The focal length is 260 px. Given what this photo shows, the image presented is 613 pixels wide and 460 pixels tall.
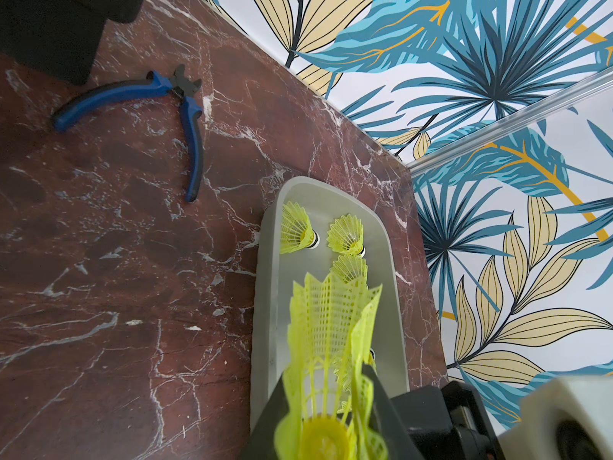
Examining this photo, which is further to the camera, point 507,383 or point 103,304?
point 507,383

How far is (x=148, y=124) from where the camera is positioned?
0.279 m

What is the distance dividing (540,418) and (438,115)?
716 millimetres

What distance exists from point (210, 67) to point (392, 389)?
0.508m

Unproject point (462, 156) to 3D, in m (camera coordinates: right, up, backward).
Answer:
(0.480, 0.210, -0.752)

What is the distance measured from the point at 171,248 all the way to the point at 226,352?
4.46 inches

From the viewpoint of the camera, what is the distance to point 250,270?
1.037 ft

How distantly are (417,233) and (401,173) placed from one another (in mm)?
173

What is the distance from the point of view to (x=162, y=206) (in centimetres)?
26.8

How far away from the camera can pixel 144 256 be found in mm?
248

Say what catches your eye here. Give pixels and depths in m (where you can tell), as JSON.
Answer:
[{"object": "grey storage box", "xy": [267, 279], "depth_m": 0.268}, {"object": "neon yellow-green shuttlecock", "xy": [330, 319]}]

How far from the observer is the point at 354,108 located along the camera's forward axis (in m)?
0.611

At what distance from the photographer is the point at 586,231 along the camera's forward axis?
0.524 m

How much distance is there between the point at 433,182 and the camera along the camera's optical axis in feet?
2.643

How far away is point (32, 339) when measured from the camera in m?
0.191

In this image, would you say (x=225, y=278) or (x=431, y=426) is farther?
(x=225, y=278)

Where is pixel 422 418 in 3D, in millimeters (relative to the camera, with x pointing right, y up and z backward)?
(57, -87, -122)

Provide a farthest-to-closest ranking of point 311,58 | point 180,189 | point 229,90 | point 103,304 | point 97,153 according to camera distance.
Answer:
point 311,58, point 229,90, point 180,189, point 97,153, point 103,304
